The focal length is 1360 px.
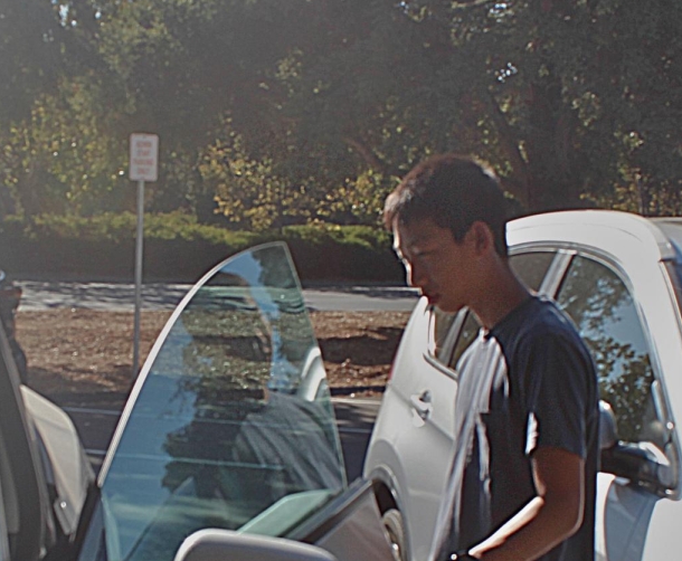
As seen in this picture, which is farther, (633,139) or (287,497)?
(633,139)

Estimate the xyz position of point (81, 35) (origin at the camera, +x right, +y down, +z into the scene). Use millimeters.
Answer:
(-4939, -4652, 26263)

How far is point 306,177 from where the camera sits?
26.7m

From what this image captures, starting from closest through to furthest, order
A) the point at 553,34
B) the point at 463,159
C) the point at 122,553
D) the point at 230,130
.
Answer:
1. the point at 122,553
2. the point at 463,159
3. the point at 553,34
4. the point at 230,130

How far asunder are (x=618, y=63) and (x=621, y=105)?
626 millimetres

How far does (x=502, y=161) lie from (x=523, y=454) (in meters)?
25.4

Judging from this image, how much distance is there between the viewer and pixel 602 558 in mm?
3233

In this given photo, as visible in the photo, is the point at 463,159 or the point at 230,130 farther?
the point at 230,130

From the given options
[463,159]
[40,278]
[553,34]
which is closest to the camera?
[463,159]

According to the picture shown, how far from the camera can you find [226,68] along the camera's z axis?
24.2m

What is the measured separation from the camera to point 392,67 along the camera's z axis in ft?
71.2

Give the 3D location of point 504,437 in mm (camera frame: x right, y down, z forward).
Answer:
(316, 303, 2606)

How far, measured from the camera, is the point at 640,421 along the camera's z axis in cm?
344

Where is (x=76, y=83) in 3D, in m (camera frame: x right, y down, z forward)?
(-5.17, -3.85, 26.95)

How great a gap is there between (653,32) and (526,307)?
18201 mm

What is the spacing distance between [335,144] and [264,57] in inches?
75.4

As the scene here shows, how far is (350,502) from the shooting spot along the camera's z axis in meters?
2.43

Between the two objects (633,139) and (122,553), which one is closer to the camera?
(122,553)

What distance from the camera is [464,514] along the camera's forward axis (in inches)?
106

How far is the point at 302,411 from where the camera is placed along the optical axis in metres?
2.49

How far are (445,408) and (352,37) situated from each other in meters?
19.0

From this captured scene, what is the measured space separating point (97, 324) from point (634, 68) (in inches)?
355

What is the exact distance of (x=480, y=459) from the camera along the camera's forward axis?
105 inches
